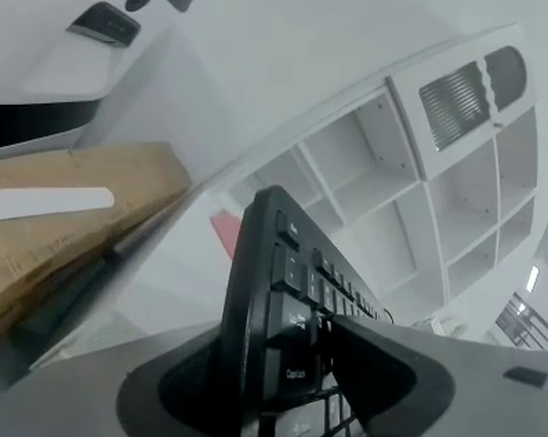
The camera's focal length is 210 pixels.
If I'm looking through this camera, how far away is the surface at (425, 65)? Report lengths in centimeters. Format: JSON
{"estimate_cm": 33.0}
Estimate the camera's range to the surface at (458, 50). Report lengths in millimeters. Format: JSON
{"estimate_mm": 243}
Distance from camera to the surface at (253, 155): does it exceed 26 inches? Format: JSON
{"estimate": false}
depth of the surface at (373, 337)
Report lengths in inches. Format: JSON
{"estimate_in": 3.0}
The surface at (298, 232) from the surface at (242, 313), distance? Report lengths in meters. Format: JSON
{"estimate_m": 0.052}
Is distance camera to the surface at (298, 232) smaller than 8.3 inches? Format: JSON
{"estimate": true}
